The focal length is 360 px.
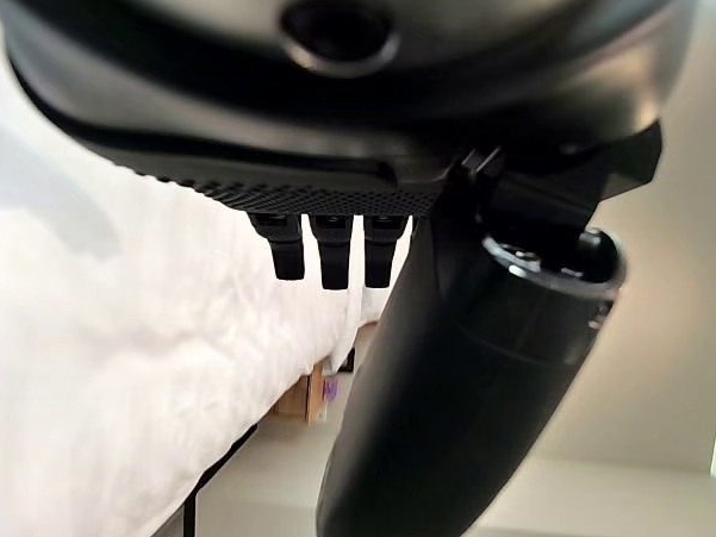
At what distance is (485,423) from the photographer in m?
0.073

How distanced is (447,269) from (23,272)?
21.5 cm

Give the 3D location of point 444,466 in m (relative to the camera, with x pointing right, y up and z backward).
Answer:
(0.020, -0.045, -0.079)

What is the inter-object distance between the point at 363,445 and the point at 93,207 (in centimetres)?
21.5

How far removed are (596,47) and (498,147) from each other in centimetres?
1.8

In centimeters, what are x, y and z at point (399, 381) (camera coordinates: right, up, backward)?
(0.9, -2.5, -7.9)

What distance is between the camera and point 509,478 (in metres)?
0.082

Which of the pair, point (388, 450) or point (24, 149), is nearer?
point (388, 450)

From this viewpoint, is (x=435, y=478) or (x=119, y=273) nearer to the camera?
(x=435, y=478)

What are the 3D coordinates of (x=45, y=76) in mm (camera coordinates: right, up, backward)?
(-43, 26, -52)

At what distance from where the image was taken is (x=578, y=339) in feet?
0.216

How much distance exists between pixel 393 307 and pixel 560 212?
3.9 centimetres

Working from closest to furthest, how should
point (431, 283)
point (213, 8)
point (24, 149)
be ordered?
point (213, 8), point (431, 283), point (24, 149)

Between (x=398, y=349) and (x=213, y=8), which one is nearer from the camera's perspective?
(x=213, y=8)

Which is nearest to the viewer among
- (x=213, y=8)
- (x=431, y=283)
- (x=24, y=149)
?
(x=213, y=8)

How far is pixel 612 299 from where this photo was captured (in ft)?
0.208

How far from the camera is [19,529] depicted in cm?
18.8

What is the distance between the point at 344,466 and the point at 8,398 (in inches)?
7.56

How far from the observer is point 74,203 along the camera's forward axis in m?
0.205

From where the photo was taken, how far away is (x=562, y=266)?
6.5 cm

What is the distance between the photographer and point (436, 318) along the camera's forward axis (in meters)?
0.071

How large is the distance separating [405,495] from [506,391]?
0.033m

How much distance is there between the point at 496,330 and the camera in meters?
0.066
